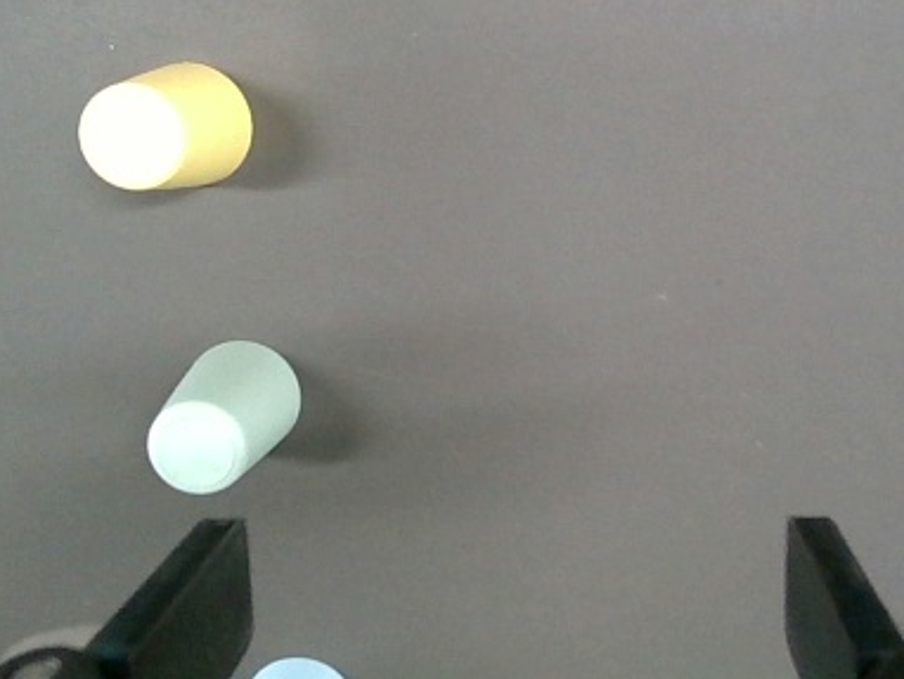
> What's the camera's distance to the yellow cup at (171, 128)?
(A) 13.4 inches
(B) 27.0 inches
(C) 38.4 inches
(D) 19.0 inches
(D)
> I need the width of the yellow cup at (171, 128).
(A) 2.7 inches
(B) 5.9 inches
(A)
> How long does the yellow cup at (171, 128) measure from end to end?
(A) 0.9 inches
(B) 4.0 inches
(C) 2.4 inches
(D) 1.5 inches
(B)
